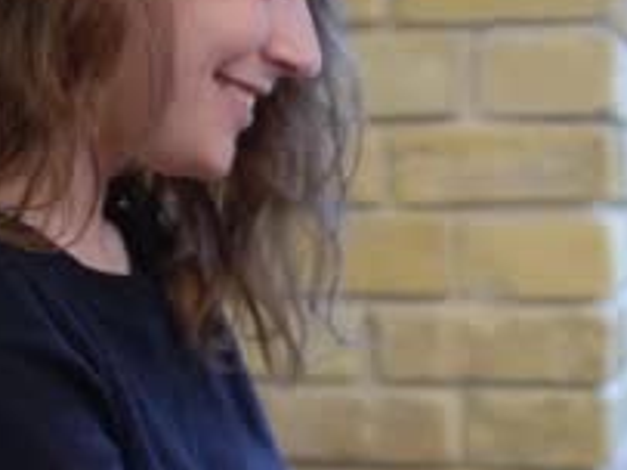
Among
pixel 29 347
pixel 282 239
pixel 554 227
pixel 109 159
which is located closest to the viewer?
pixel 29 347

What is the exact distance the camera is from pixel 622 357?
1.78 m

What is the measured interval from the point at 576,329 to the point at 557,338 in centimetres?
2

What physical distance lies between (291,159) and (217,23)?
32 centimetres

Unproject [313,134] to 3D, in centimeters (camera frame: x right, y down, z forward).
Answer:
(0, -7, 138)

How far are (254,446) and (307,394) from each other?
55cm

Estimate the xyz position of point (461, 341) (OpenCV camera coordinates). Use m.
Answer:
(0.14, 0.10, 1.71)

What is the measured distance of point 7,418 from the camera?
897 millimetres

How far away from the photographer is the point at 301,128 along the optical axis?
137cm

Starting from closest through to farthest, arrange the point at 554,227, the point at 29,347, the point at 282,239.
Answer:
1. the point at 29,347
2. the point at 282,239
3. the point at 554,227

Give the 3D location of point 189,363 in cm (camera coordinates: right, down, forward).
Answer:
(-8, 8, 118)

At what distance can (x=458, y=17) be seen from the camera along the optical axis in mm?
1701

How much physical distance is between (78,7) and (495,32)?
72cm

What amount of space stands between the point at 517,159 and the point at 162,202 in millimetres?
486

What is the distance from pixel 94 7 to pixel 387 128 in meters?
0.71

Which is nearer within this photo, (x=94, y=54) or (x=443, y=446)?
(x=94, y=54)

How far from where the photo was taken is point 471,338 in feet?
5.60

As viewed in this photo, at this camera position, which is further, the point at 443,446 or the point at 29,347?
the point at 443,446

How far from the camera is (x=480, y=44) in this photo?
170 centimetres

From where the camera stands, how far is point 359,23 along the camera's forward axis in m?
1.73

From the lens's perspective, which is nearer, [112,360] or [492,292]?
[112,360]

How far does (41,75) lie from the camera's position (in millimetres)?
1025

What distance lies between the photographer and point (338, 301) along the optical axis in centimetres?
174
